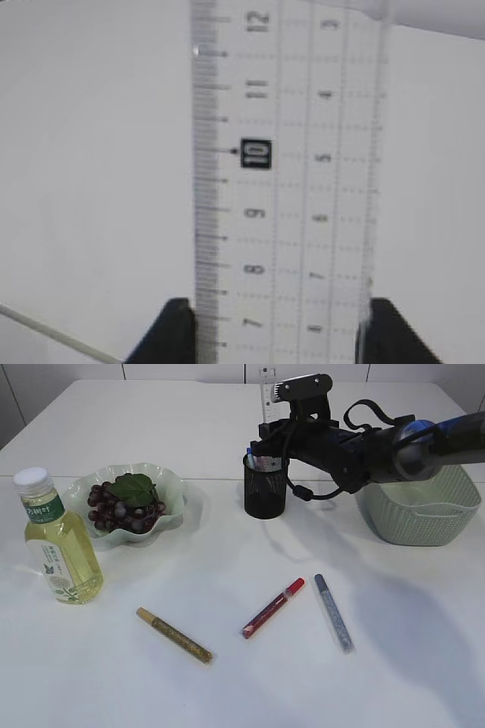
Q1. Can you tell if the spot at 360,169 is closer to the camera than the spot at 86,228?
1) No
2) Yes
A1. 2

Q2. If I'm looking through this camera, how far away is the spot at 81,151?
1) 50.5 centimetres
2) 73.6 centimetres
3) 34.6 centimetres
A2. 1

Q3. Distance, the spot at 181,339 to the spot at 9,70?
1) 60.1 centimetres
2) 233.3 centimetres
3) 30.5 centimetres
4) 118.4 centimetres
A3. 1

